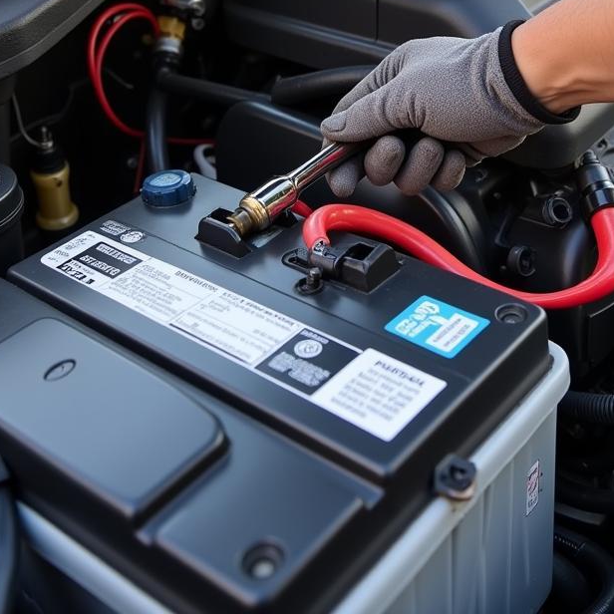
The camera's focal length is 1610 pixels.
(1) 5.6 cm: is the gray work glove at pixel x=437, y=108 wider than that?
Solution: Yes
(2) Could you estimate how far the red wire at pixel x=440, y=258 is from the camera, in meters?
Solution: 1.057 m
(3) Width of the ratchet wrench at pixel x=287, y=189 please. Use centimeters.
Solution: 2.1 cm
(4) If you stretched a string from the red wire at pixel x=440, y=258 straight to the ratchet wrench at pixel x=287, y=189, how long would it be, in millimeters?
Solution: 110 mm
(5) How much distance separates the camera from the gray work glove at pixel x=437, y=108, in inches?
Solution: 41.6 in
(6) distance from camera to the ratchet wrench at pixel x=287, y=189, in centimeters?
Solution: 104.8 cm
